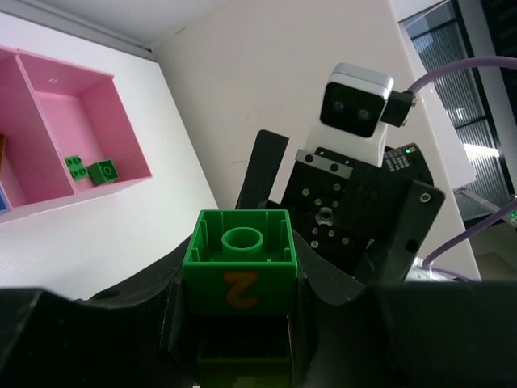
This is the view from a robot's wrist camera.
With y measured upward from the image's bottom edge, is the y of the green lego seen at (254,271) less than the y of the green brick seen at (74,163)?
yes

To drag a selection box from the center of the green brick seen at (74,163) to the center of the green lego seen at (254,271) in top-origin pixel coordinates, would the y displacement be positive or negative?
positive

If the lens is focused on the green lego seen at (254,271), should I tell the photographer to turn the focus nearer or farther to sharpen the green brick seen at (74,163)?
farther

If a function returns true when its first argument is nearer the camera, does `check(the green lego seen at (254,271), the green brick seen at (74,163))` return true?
yes

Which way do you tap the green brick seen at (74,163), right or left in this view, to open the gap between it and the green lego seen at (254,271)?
left

